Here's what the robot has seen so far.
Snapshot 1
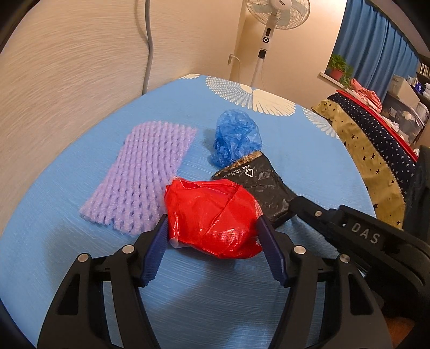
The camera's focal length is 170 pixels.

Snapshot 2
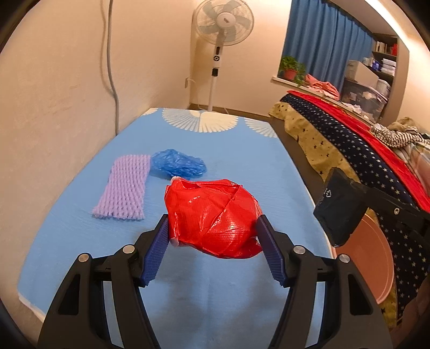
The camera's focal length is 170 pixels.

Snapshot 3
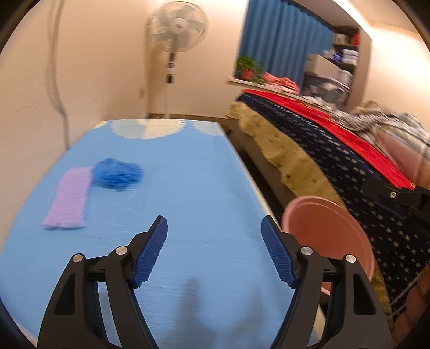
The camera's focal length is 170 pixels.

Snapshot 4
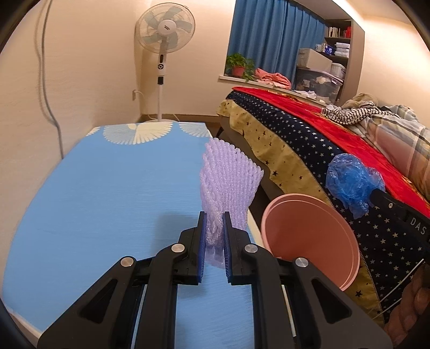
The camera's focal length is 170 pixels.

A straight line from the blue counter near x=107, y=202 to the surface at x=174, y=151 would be 230 millimeters long.
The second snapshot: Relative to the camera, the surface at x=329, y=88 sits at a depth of 1306 millimeters.
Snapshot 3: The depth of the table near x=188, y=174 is 325 millimeters.
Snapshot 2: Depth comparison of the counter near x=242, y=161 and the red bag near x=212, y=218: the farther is the counter.
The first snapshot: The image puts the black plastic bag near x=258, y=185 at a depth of 162 millimeters.
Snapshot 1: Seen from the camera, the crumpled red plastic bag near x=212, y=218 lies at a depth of 109 millimeters.
